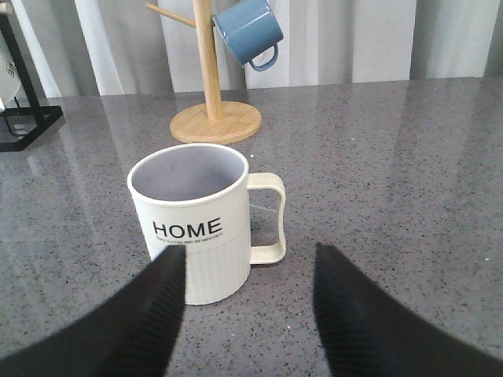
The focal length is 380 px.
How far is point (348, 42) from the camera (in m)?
0.64
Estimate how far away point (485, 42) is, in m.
0.62
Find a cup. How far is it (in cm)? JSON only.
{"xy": [189, 188], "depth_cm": 31.5}
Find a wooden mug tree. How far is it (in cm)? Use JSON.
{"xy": [217, 121], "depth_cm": 54.0}
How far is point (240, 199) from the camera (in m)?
0.26
